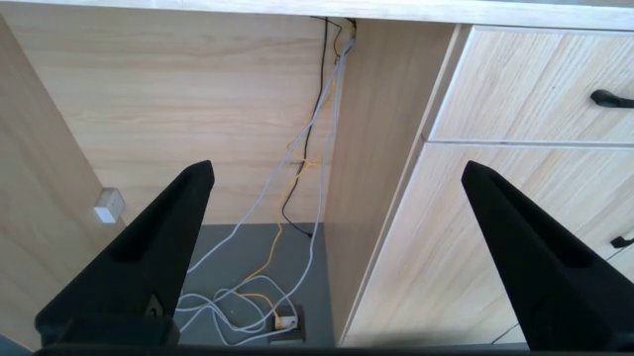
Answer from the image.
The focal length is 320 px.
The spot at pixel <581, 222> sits 56 cm from the camera.
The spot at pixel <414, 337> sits 80 cm from the camera.
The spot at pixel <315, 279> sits 106 cm from the camera.
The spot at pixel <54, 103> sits 79 cm from the camera.
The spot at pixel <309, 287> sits 105 cm from the camera.
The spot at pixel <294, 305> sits 101 cm from the camera.
